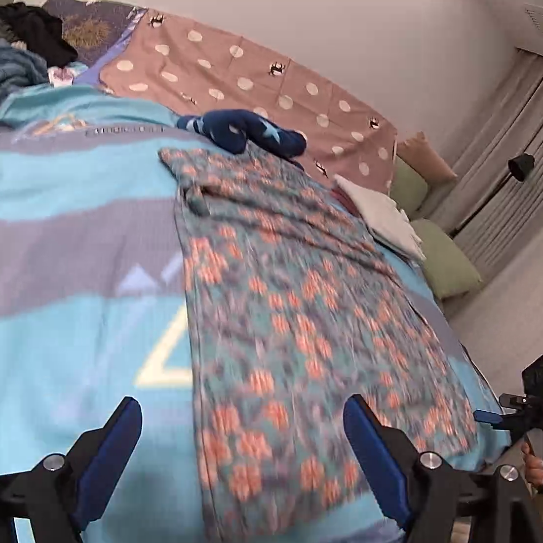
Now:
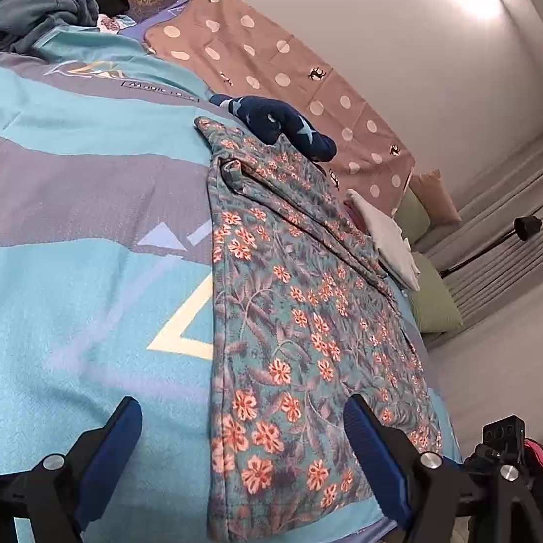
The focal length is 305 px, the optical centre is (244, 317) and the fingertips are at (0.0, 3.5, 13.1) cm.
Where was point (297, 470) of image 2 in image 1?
[288, 473]
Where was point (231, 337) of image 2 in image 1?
[206, 361]
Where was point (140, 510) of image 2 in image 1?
[143, 523]
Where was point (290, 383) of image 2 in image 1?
[273, 390]
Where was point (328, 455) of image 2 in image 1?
[322, 453]
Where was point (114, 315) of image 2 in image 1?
[103, 363]
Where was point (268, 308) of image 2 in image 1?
[245, 323]
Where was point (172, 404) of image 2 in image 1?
[160, 429]
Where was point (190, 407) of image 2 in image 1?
[176, 430]
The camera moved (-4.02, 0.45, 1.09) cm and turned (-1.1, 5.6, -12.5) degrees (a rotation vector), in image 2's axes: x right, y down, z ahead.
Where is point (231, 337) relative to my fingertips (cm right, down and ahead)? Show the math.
Same point in image 1: (206, 361)
Lens distortion: small
Corrected for the turn = (206, 361) rotated by (1.1, -5.6, 12.5) degrees = (167, 343)
Parallax in x = 167 − 231 = -64 px
Pixels from centre = 167 − 244 = -77 px
Depth = (focal length × move right − pixels from centre × move ahead) / parallax = (305 × (-4.02) − (-77) × 1.09) / (-64) = (-1226.1 − (-83.93)) / (-64) = -1142.17 / (-64) = 17.8 cm
Right of the camera = (x − centre x) × depth / focal length = (231 − 244) × 17.8 / 305 = -0.8 cm
Down from the camera = (y − centre y) × depth / focal length = (337 − 317) × 17.8 / 305 = 1.2 cm
From the fingertips = (right, down, depth) − fingertips = (-0.8, 1.2, 17.8) − (0.0, 3.5, 13.1) = (-0.8, -2.3, 4.7) cm
Would closing now pinch that exact spot? no
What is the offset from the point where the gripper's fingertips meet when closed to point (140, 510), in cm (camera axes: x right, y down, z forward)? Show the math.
Same point in image 1: (143, 523)
Lens distortion: too large to triangulate
Estimated depth ≈ 11.1 cm
Right of the camera ≈ -4.7 cm
Down from the camera ≈ 8.7 cm
From the fingertips = (right, down, depth) − fingertips = (-4.7, 8.7, 11.1) − (0.0, 3.5, 13.1) = (-4.7, 5.2, -2.0) cm
Would closing now pinch that exact spot? no
